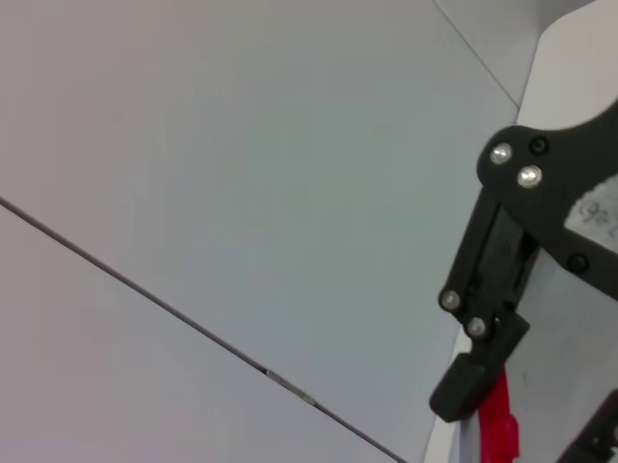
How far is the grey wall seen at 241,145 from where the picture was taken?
Estimated at 38.5 centimetres.
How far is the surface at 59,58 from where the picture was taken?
Estimated at 32.1 centimetres.
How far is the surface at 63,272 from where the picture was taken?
Estimated at 31.0 centimetres.
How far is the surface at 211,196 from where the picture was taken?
Estimated at 36.8 centimetres.
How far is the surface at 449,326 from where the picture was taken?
Estimated at 48.8 centimetres.
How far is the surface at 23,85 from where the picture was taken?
Estimated at 30.8 centimetres.
